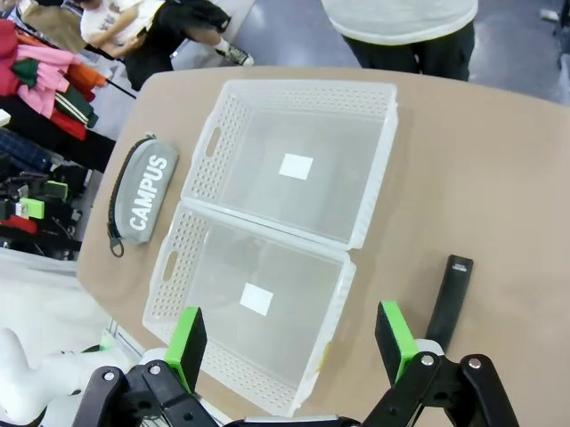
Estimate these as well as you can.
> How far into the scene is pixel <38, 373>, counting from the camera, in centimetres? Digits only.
51.3
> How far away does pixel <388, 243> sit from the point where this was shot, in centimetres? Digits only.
39.7
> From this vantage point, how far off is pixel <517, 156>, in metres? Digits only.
0.335
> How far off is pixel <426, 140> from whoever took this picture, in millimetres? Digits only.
401
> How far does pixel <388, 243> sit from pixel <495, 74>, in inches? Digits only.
50.2
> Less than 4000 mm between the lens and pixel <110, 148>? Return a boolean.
true
